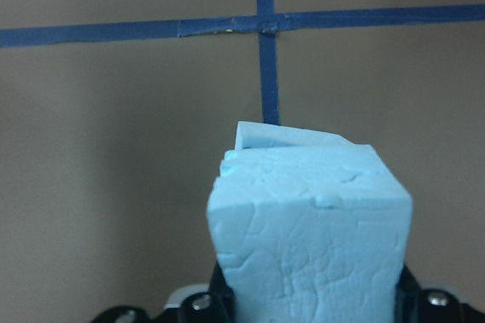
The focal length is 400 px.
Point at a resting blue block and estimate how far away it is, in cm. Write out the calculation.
Position in the image: (309, 221)
Opposite edges: (211, 233), (407, 233)
Size in pixels = 407 − 211 = 196 px
True size ≈ 5.8 cm
Distance from the camera = focal length × true size / size in pixels = 400 × 5.8 / 196 = 11.8 cm
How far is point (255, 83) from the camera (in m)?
0.232
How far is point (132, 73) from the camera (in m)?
0.226
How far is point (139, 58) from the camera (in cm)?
22.5
